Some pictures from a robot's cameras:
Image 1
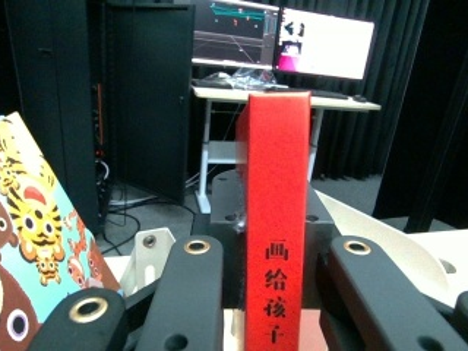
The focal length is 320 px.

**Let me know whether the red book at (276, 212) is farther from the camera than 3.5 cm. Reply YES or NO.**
YES

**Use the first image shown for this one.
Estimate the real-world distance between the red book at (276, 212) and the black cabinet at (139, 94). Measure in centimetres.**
169.1

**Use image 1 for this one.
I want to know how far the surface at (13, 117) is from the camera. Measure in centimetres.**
16.2

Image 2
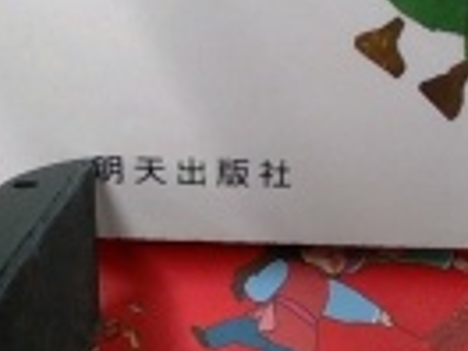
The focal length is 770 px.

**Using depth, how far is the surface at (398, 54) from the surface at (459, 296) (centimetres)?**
3.9

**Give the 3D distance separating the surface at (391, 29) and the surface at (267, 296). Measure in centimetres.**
4.2

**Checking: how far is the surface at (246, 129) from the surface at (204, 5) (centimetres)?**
1.5

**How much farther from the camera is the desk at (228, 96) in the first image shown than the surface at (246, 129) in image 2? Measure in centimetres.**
136.5

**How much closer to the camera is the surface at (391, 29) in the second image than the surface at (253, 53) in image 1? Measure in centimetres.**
170.5

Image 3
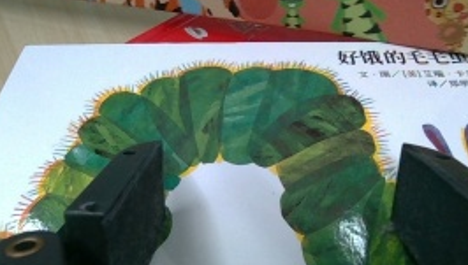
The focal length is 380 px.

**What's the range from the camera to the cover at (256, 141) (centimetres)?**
12.3

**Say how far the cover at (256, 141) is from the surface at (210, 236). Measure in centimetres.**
3.5

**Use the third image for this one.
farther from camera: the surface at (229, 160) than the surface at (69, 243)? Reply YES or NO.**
YES

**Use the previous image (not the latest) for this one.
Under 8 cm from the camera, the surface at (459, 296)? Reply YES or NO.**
NO

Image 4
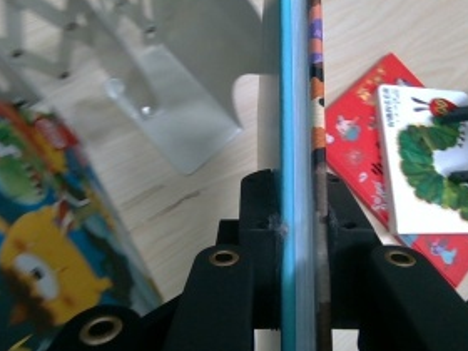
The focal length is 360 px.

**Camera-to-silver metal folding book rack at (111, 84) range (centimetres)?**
39.8

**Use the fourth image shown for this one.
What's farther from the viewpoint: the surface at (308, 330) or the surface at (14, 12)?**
surface at (14, 12)

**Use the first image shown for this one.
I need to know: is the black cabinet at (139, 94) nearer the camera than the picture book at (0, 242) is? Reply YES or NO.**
NO

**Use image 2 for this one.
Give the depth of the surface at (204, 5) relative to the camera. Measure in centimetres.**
8.7

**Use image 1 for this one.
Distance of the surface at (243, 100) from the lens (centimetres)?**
147.5

